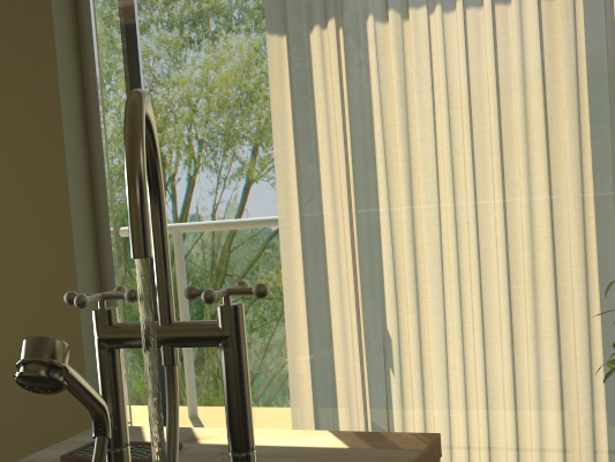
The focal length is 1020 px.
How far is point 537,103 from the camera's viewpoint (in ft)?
10.2

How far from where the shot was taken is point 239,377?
1.12 meters

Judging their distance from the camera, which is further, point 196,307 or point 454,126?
point 196,307

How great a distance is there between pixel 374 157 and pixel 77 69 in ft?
4.19

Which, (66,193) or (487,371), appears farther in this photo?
(66,193)

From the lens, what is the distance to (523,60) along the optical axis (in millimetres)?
3105

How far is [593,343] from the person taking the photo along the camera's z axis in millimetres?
3068

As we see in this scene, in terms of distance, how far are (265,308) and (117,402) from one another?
8.19 feet

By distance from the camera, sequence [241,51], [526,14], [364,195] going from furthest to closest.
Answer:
[241,51] > [364,195] > [526,14]

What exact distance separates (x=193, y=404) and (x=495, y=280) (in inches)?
50.8

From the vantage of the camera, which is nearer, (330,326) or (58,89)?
(330,326)

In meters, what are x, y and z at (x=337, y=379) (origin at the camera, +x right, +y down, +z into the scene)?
(0.10, 0.49, 3.36)

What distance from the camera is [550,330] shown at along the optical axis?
10.3ft

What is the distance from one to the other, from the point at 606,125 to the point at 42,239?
2034mm

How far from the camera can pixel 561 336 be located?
10.2 feet

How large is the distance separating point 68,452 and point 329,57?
4.83ft

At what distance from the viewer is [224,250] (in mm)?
3717

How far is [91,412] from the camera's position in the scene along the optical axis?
1139 millimetres

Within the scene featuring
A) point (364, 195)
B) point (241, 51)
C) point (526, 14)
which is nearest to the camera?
point (526, 14)

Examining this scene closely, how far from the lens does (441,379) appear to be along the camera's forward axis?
326 centimetres

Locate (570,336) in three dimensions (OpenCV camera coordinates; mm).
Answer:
(779, 315, 3089)

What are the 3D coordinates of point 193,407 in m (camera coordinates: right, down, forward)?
(-0.43, 0.66, 3.80)

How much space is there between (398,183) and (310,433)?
2.77 feet
